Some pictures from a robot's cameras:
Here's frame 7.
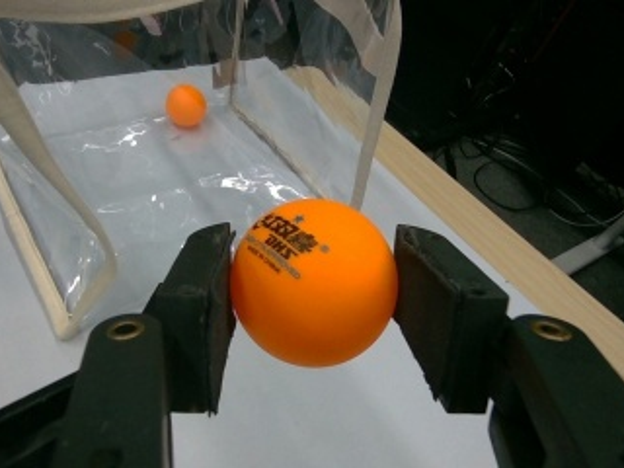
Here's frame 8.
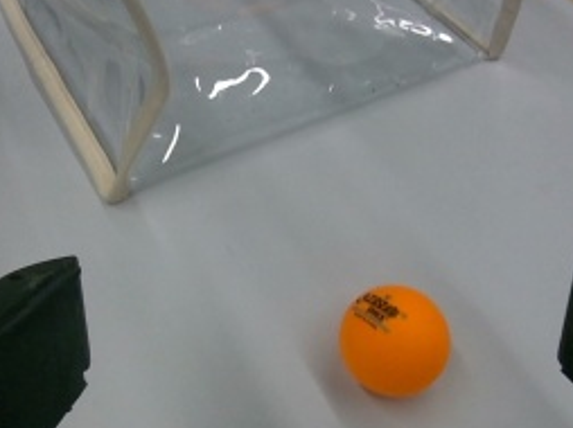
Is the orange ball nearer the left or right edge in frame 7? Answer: left
